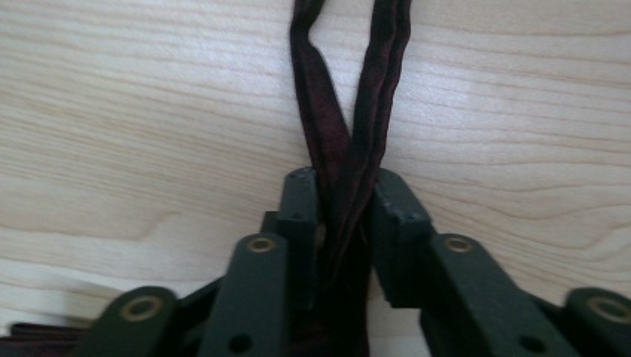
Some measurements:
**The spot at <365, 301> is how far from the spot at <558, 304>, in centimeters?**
approx. 7.2 centimeters

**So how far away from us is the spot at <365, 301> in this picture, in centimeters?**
approx. 9.5 centimeters

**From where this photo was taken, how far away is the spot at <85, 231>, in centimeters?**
approx. 11.5 centimeters

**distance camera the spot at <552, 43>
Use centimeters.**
approx. 10.1 centimeters

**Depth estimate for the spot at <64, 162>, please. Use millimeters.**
approx. 112 millimeters

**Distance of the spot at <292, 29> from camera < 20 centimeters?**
yep

